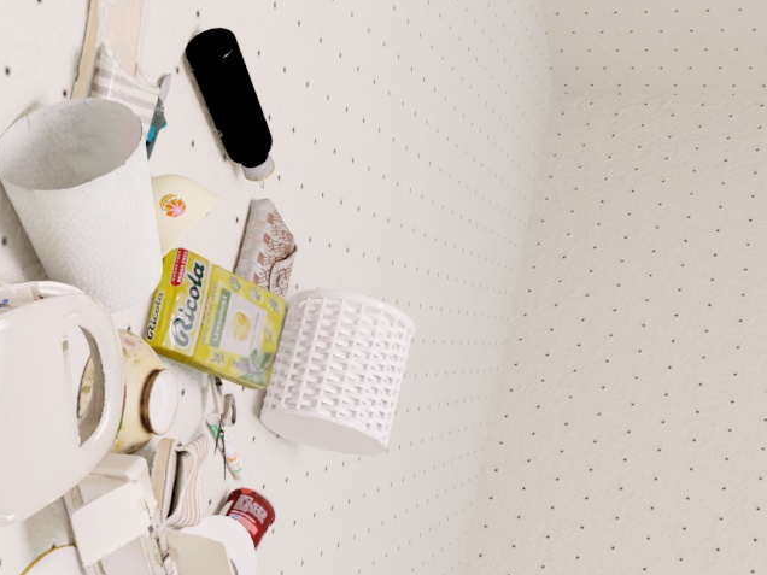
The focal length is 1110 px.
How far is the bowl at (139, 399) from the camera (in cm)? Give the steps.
Opposite edges: (91, 357), (162, 435)
Physical size ~ 11.3 cm
Apparent size = sqrt((162 - 91)**2 + (435 - 357)**2) = 105 px
Depth = focal length * physical size / apparent size = 1110 * 11.3 / 105 = 119.5 cm
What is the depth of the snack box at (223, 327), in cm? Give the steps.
Opposite edges: (153, 294), (278, 344)
Physical size ~ 15.8 cm
Apparent size = sqrt((278 - 153)**2 + (344 - 294)**2) = 135 px
Depth = focal length * physical size / apparent size = 1110 * 15.8 / 135 = 129.9 cm
